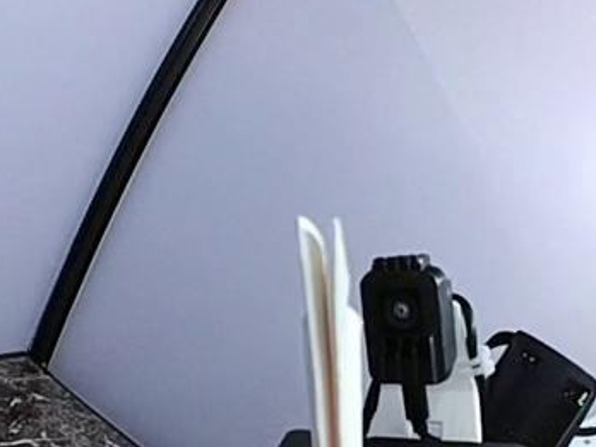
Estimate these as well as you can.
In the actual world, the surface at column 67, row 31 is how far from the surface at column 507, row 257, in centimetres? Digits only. 62.9
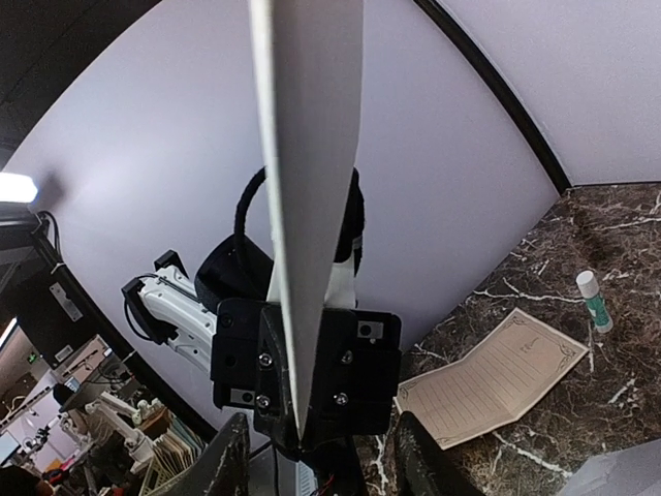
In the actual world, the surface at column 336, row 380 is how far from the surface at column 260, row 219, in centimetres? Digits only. 52.9
